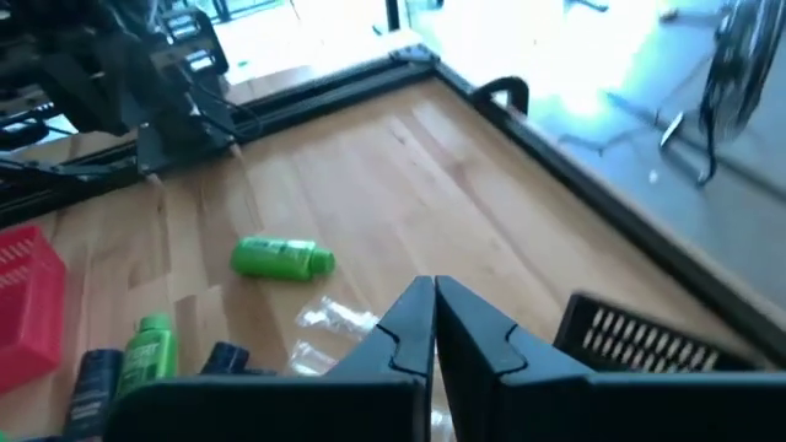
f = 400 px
**If the image were cropped to keep only x < width / 2, would the green bottle @ (x=265, y=257) be cut out?**
no

**Would a person facing the camera see the dark blue shave butter tube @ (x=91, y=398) to the right of the green bottle @ (x=265, y=257)?**
yes

**What sign is the dark blue shave butter tube's horizontal offset from centre if leftward counts as positive, positive or negative?**
positive

